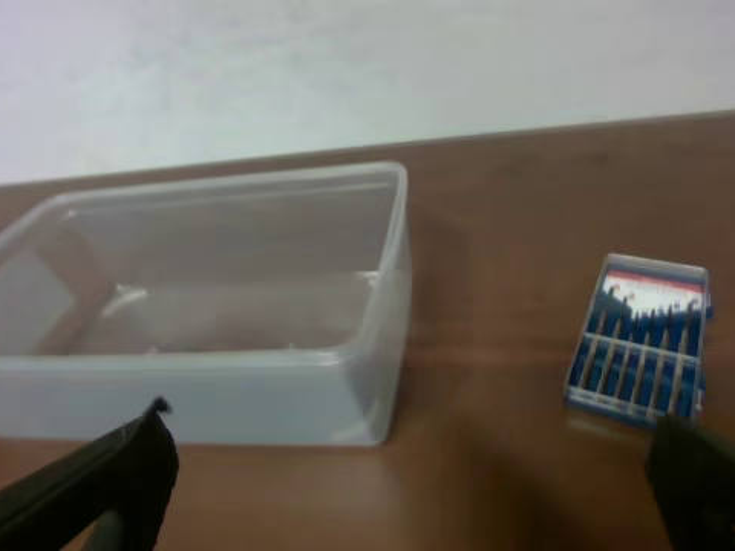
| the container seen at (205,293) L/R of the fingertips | Left. |
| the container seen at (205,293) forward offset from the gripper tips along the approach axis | 32.0 centimetres. |
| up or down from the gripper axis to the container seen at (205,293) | Down. |
